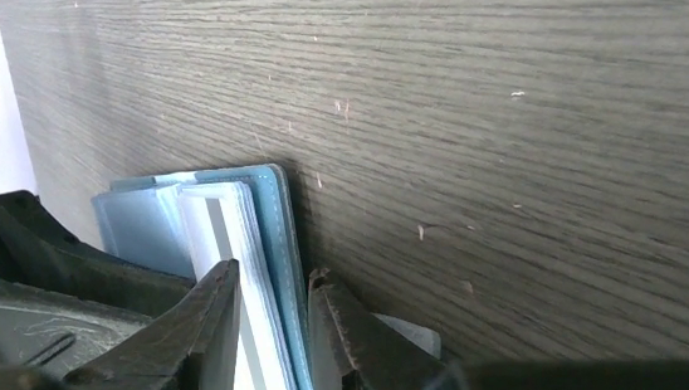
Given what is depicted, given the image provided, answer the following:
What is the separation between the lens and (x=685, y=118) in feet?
0.247

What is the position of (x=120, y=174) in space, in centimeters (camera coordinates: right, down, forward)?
(-12.0, -1.1, 27.8)

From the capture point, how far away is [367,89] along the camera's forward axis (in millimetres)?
119

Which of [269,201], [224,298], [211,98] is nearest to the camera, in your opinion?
[224,298]

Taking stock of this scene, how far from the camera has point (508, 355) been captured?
10.7cm

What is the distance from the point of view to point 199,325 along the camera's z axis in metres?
0.096

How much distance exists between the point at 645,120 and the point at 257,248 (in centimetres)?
10.2

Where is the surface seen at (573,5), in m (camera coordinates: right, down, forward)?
(0.033, -0.027, 0.083)

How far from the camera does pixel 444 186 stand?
10.9cm

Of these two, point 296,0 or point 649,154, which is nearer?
point 649,154

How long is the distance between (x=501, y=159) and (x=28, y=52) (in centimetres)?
40.3

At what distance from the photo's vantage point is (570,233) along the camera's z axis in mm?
91

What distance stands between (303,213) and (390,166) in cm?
3.9

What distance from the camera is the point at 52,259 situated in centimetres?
21.6

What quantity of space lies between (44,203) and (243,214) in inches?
17.41

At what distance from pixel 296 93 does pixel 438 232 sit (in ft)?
0.172

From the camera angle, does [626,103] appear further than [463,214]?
No

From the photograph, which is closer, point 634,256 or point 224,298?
point 634,256

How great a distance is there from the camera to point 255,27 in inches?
5.75

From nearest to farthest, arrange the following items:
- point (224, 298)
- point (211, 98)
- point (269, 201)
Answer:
point (224, 298) < point (269, 201) < point (211, 98)

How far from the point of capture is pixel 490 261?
0.345 ft

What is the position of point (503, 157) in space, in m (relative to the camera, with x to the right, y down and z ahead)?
(0.027, -0.006, 0.098)
